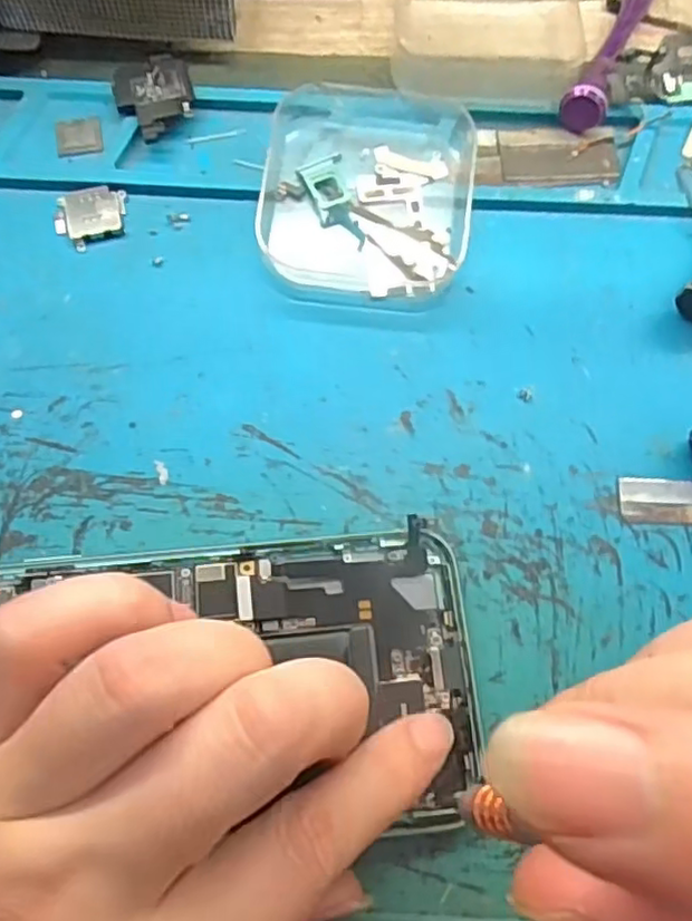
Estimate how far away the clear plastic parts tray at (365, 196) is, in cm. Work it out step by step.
Opposite edges: (257, 196), (473, 196)
Real span ≈ 6.8 cm
Span in pixels = 473 − 257 = 216 px
Focal length ≈ 700 px
Distance = focal length × real span / span in pixels = 700 × 6.8 / 216 = 22.0 cm
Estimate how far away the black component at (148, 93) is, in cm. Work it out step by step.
Opposite edges: (153, 57), (152, 141)
Real span ≈ 2.8 cm
Span in pixels = √((153 − 152)² + (141 − 57)²) = 84 px
Distance = focal length × real span / span in pixels = 700 × 2.8 / 84 = 23.3 cm
